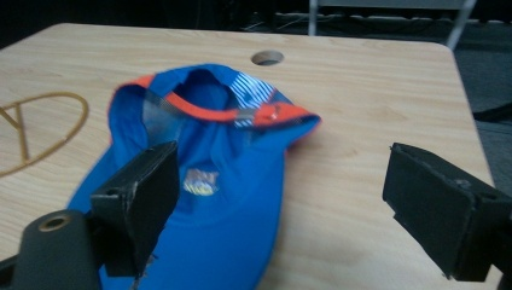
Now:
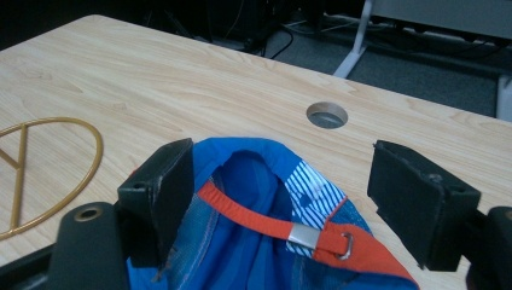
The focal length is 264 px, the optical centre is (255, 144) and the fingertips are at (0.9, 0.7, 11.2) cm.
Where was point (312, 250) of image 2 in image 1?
[252, 120]
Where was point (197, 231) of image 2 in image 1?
[170, 132]
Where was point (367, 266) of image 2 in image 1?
[288, 117]
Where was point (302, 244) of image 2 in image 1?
[245, 117]
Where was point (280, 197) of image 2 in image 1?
[230, 103]
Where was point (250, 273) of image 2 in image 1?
[211, 148]
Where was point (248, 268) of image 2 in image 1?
[210, 146]
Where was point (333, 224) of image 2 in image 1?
[267, 104]
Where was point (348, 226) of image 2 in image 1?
[277, 104]
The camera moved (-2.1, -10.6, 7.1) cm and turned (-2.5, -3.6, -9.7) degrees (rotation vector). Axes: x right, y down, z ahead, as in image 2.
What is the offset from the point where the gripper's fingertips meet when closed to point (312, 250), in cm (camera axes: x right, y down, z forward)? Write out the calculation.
Same point in image 1: (252, 120)
Lens distortion: small
Without the rotation = (252, 120) rotated by (2.5, 3.6, 9.7) degrees = (274, 110)
Parallax in y = 110 - 250 = -140 px
Pixels from centre = 110 - 144 = -34 px
Depth = (focal length · move down - pixels from centre · move ahead) / parallax = (264 · (-10.6) - (-34) · 7.1) / (-140) = (-2798.4 - (-241.4)) / (-140) = -2557 / (-140) = 18.3 cm
Right of the camera = (x - centre x) · depth / focal length = (312 - 255) · 18.3 / 264 = 4.0 cm
Down from the camera = (y - centre y) · depth / focal length = (250 - 144) · 18.3 / 264 = 7.3 cm
From the fingertips = (right, down, depth) - fingertips = (4.0, 7.3, 18.3) - (0.9, 0.7, 11.2) = (3.1, 6.6, 7.1) cm
Is that point where the fingertips would close? no
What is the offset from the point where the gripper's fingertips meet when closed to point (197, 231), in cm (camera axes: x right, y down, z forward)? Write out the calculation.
Same point in image 1: (170, 132)
Lens distortion: small
Without the rotation = (170, 132) rotated by (2.5, 3.6, 9.7) degrees = (192, 108)
Parallax in y = 108 - 231 = -123 px
Pixels from centre = 108 - 144 = -36 px
Depth = (focal length · move down - pixels from centre · move ahead) / parallax = (264 · (-10.6) - (-36) · 7.1) / (-123) = (-2798.4 - (-255.6)) / (-123) = -2542.8 / (-123) = 20.7 cm
Right of the camera = (x - centre x) · depth / focal length = (197 - 255) · 20.7 / 264 = -4.5 cm
Down from the camera = (y - centre y) · depth / focal length = (231 - 144) · 20.7 / 264 = 6.8 cm
From the fingertips = (right, down, depth) - fingertips = (-4.5, 6.8, 20.7) - (0.9, 0.7, 11.2) = (-5.4, 6.1, 9.5) cm
Is that point where the fingertips would close? no
